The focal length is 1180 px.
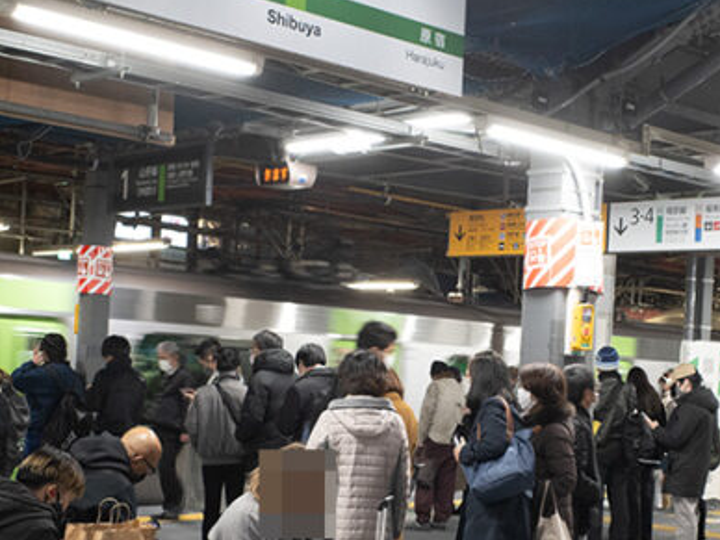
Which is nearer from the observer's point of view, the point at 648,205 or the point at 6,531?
the point at 6,531

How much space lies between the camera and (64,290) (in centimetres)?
1289

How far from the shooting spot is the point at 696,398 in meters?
10.1

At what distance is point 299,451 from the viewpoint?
14.2ft

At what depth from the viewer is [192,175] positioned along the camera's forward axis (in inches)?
480

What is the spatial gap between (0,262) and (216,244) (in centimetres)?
1132

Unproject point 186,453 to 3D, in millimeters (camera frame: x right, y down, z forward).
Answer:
(-1902, 2034, 13083)

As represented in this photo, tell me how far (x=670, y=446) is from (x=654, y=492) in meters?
2.39

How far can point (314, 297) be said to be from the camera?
14.8 m

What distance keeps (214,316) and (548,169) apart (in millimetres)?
4461

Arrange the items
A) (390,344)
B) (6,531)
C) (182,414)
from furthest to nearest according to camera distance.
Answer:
(182,414), (390,344), (6,531)

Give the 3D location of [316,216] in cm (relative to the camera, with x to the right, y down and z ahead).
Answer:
(-75, -93, 2139)

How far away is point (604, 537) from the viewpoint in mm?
11997

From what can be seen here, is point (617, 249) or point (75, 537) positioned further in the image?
point (617, 249)

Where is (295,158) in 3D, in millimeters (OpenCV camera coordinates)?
(-639, -1122, 12349)

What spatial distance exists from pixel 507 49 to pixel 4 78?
421 cm

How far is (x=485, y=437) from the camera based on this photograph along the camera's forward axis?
221 inches

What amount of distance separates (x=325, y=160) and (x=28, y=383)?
18.9 feet

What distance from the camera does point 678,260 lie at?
24.6m

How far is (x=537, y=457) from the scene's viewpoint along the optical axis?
6.23 metres

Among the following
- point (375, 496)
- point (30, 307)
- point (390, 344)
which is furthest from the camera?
point (30, 307)

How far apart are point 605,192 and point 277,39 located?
378 inches

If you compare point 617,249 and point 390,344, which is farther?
point 617,249
